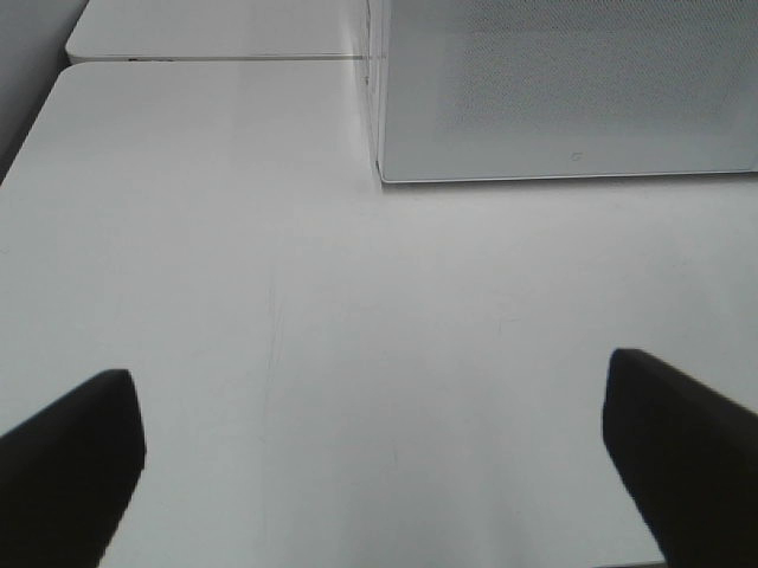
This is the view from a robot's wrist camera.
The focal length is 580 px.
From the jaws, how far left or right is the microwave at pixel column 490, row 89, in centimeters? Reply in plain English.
To be in line with the microwave at pixel column 490, row 89, the fingertips should slide 9.7 cm to the right.
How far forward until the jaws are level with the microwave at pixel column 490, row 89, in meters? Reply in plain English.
The approach-axis offset between the TCP and the microwave at pixel column 490, row 89 is 0.386 m.
